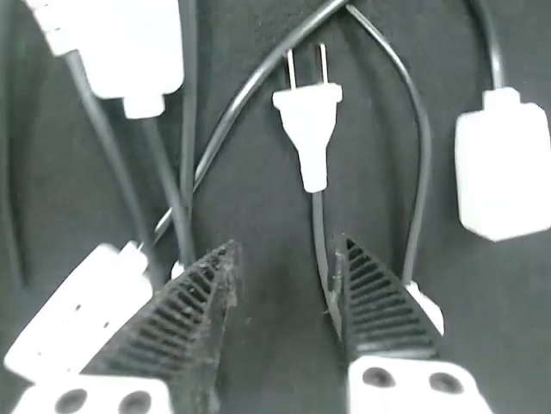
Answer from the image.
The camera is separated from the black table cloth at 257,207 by 159 millimetres.
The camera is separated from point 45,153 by 140 millimetres.
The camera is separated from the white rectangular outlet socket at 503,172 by 156 millimetres.
